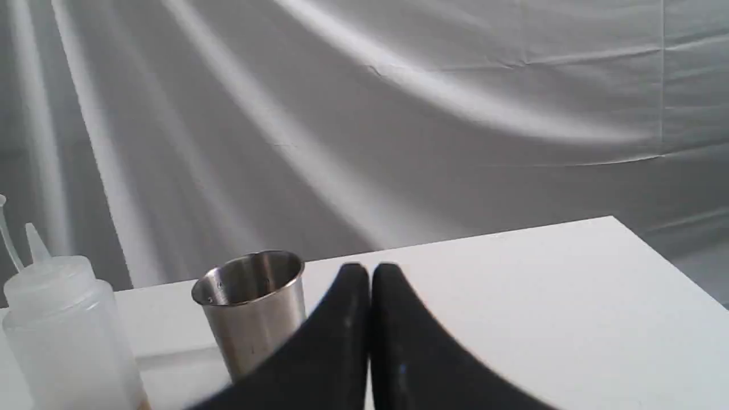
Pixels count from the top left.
1. So how far away from us is the cup @ (250, 311) in this picture?
0.37 meters
2. Give the depth of the spot at pixel (716, 373) relative to the camera.
0.40 meters
3. how far is it the cup @ (250, 311) to the spot at pixel (27, 176)
0.79 meters
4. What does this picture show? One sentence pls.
A wrist camera view of a white table with a squeeze bottle and a metal cup on the left, dark gripper fingers in front and a pale sheet behind.
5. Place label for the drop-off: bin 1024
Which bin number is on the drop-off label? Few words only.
Bin 1024
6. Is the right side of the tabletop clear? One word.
Yes
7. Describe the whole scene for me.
A white table stands in front of a hanging grey-white sheet with creases in it. On the left side of the table are a translucent squeeze bottle with a pointed nozzle and a shiny metal cup, with part of another nozzle at the left edge. Dark, blurry gripper fingers reach up from the bottom of the frame, and the right side of the table is empty.
